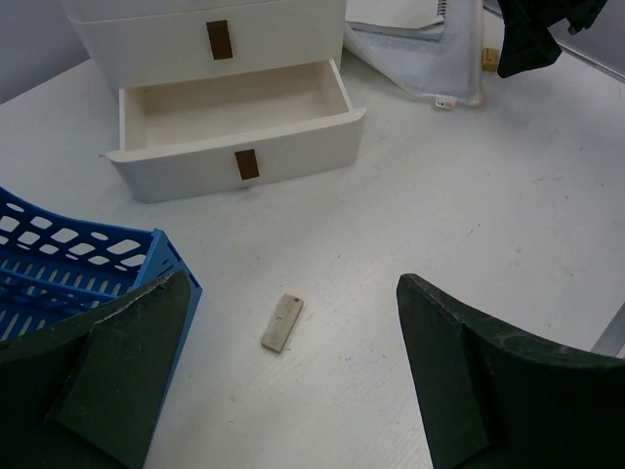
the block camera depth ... 36.5 cm
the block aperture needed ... 2.4 cm
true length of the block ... 5.5 cm
